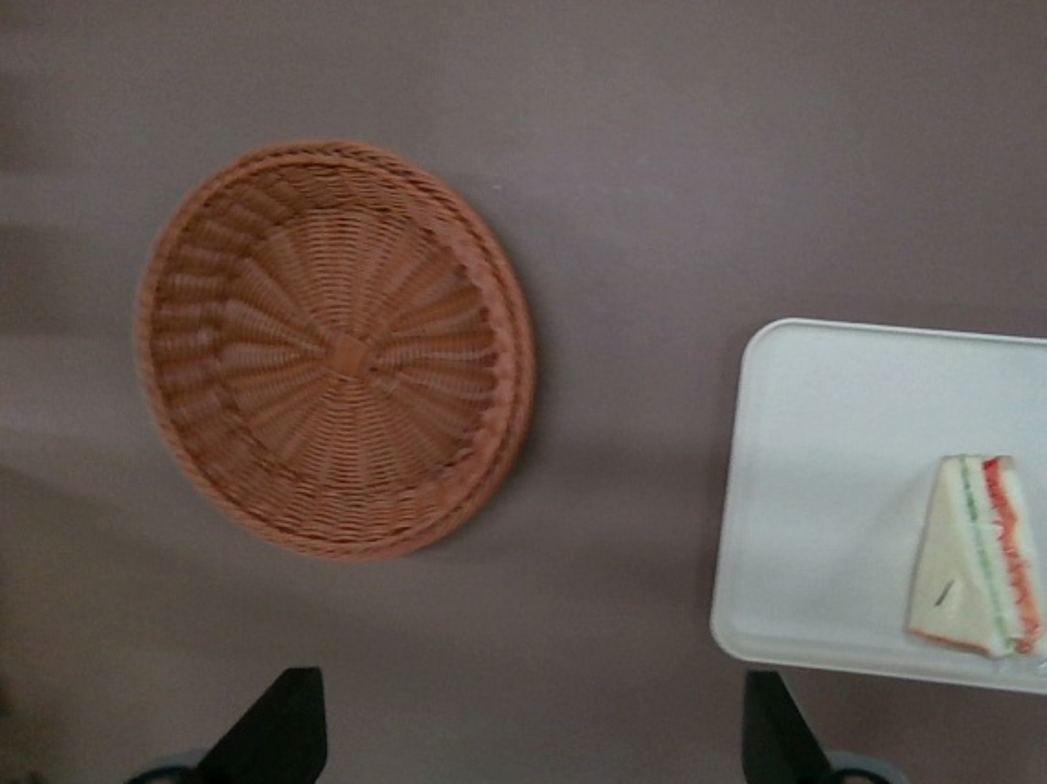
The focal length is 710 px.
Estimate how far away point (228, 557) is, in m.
0.60
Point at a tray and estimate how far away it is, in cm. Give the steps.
Location: (851, 408)
Endpoints: (941, 679), (978, 336)
Size in the image = √((978 − 941)² + (679 − 336)²) = 345 px
Real size ≈ 26.6 cm
Distance from the camera = focal length × real size / size in the image = 710 × 26.6 / 345 = 54.7 cm
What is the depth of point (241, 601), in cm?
60.8
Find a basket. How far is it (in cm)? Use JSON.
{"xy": [337, 349], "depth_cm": 53.5}
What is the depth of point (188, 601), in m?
0.61
